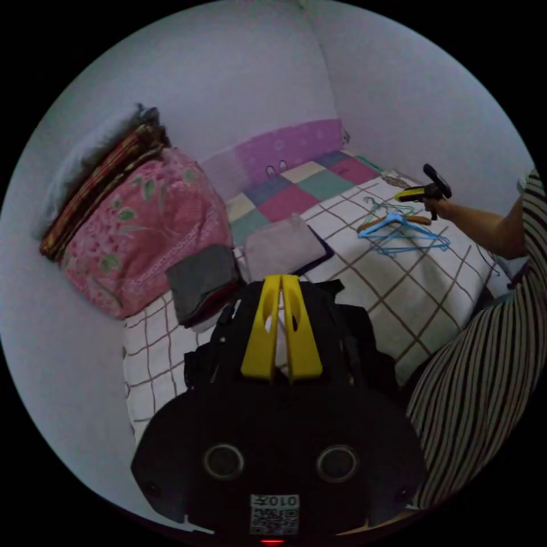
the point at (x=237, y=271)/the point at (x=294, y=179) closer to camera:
The point at (x=237, y=271)
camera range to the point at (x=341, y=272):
66.6 cm
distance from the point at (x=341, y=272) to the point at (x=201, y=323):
64.9 cm
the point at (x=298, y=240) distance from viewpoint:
67.9 cm
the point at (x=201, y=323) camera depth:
63.8 cm
